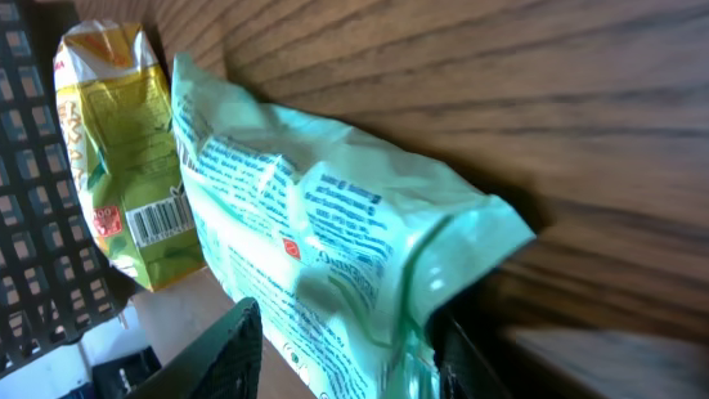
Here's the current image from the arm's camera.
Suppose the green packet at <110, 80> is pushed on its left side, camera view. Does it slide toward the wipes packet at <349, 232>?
Yes.
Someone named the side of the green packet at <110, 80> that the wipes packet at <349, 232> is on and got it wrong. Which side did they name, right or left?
Left.
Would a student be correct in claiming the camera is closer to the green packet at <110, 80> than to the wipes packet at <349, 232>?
No.
